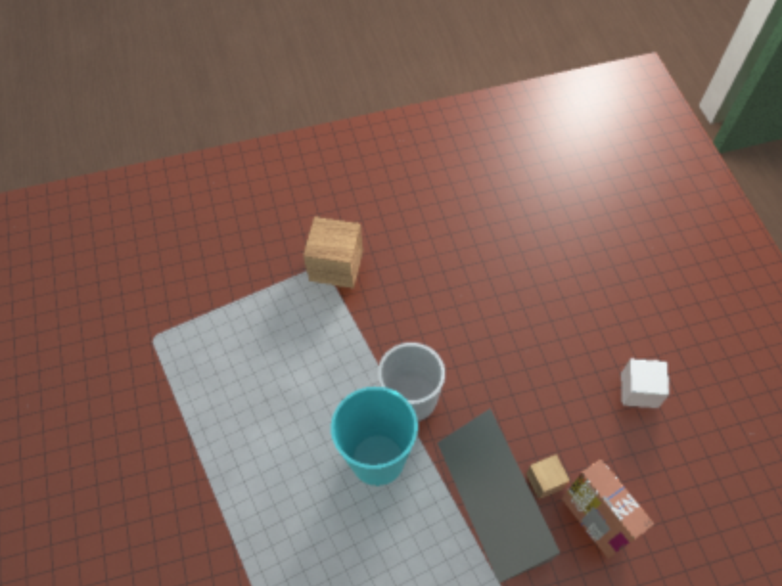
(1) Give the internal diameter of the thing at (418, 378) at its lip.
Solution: 6.0cm.
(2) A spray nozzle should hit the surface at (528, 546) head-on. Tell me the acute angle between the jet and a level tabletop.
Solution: 51°.
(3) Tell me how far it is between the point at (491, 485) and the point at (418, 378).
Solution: 14.3cm.
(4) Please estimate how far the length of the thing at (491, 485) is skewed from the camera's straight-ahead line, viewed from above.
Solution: 20°.
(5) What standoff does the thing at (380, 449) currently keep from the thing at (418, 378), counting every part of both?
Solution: 0.9cm.
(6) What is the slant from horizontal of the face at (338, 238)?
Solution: 0°.
